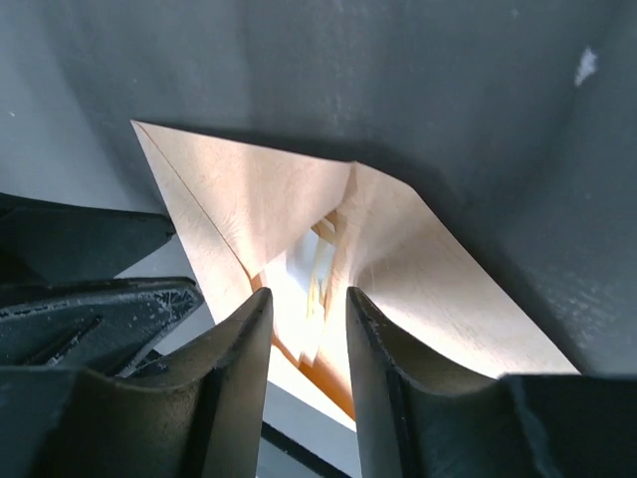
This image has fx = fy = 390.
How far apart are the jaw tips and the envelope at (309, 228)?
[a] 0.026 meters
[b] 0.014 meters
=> a
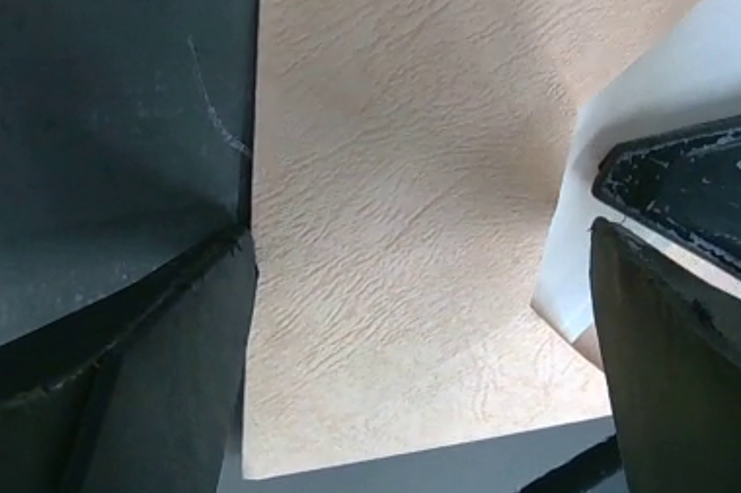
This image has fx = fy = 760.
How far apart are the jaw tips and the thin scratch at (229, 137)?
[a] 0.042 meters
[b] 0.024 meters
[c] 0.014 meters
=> a
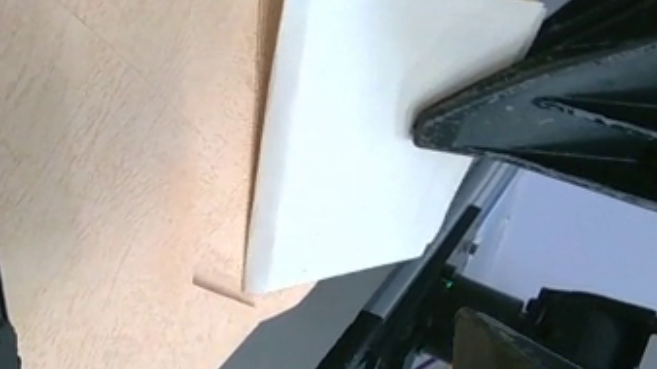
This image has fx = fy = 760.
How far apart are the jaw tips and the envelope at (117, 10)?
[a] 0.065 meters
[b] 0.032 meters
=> a
